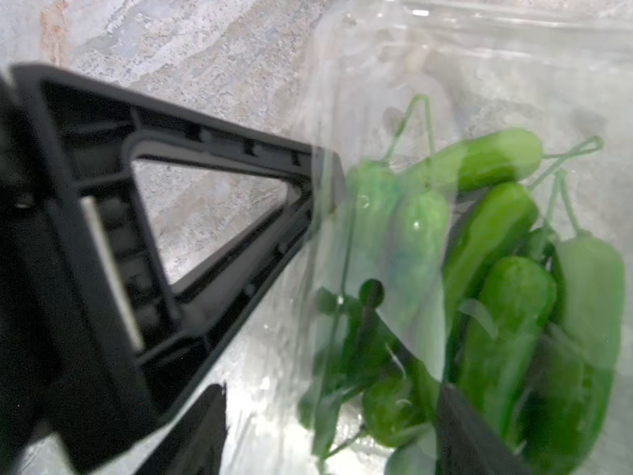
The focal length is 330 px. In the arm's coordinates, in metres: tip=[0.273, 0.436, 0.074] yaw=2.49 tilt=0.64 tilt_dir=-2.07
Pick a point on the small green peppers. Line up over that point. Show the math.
Small green peppers: at (498, 306)
Where the gripper would land: (355, 354)
Error right in the image ≈ 0.052 m
Error up in the image ≈ 0.024 m
Image right, in the arm's axes = (cos(yaw), sin(yaw)) = (cos(2.49), sin(2.49)) = (-0.795, 0.606)
Image up, in the arm's axes = (-sin(yaw), cos(yaw)) = (-0.606, -0.795)
Move = error right * image right + error up * image up = 0.052 * (-0.795, 0.606) + 0.024 * (-0.606, -0.795) = (-0.056, 0.012) m
New position = tip + move = (0.273, 0.436) + (-0.056, 0.012) = (0.217, 0.448) m
Length of the move = sqrt((-0.056)^2 + 0.012^2) = 0.057 m
Lined up before moving (within 0.02 m)? 0.057 >= 0.02, so no
